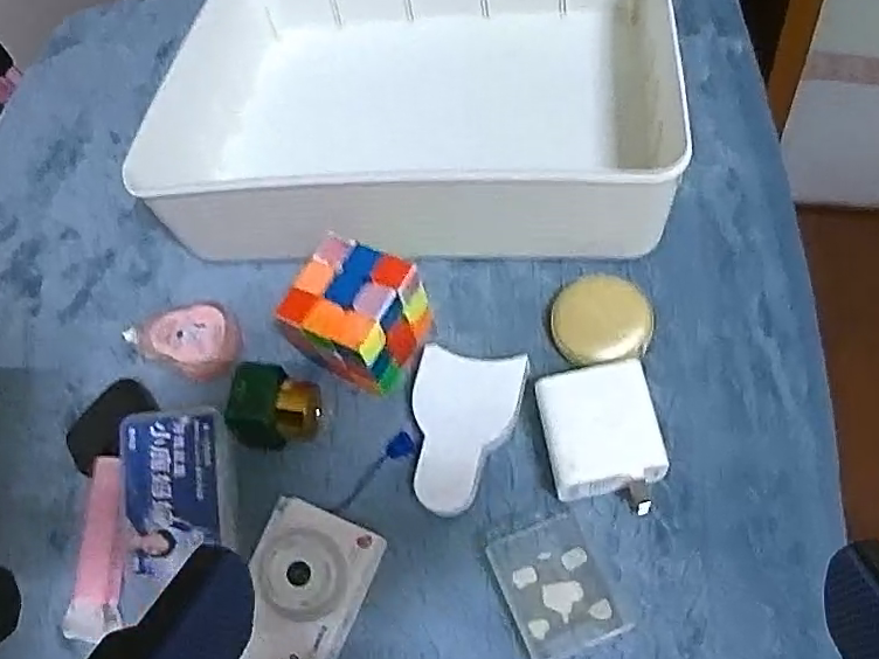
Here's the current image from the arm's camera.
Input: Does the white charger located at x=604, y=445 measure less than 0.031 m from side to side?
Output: No.
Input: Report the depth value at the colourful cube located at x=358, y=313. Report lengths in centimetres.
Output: About 33.2 cm.
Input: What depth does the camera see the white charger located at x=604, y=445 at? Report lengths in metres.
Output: About 0.324 m.
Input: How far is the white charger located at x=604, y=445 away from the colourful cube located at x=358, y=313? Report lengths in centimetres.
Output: About 13.0 cm.
